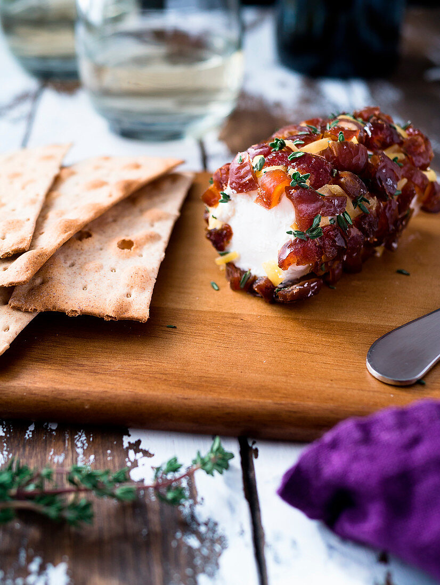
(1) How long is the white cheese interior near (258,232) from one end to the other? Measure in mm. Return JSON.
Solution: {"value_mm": 48}
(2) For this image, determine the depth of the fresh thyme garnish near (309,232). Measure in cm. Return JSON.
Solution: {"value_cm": 37}
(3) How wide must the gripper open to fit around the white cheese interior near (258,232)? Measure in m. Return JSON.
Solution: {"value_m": 0.03}
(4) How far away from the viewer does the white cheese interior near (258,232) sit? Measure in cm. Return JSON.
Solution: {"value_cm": 38}
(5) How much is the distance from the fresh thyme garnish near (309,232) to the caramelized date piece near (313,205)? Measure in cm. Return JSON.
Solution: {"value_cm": 1}
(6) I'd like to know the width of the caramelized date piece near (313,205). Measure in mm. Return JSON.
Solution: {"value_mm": 15}
